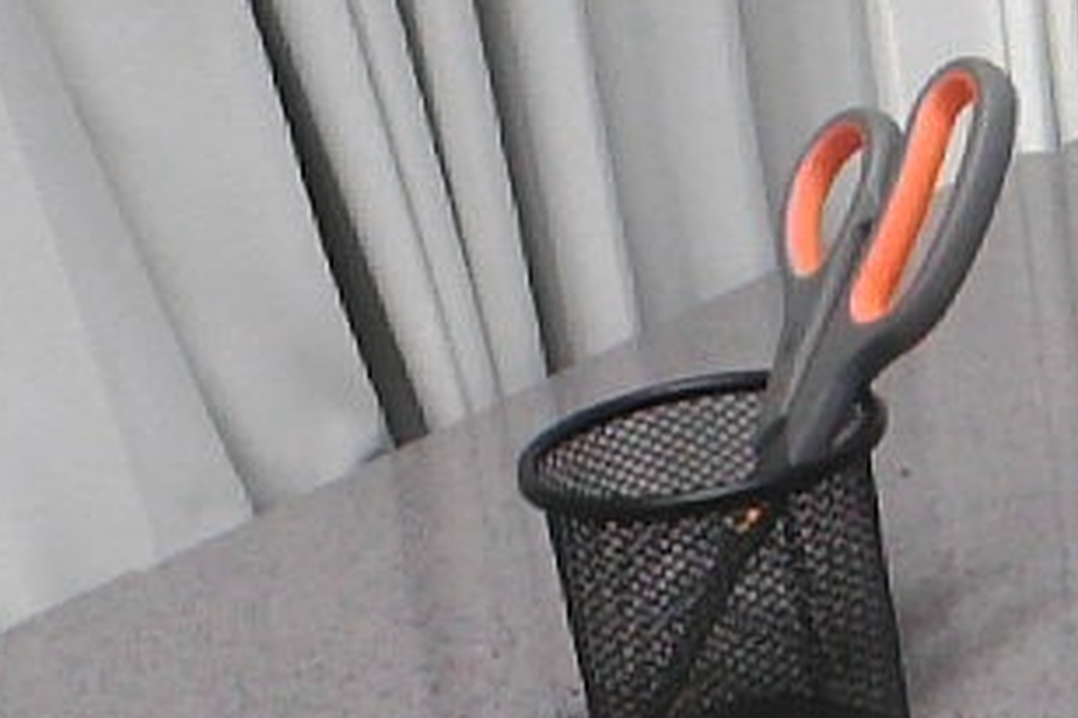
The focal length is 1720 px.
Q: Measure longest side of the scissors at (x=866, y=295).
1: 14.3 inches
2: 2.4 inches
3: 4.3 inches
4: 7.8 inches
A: 3
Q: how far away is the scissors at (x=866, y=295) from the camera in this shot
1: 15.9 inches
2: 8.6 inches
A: 1
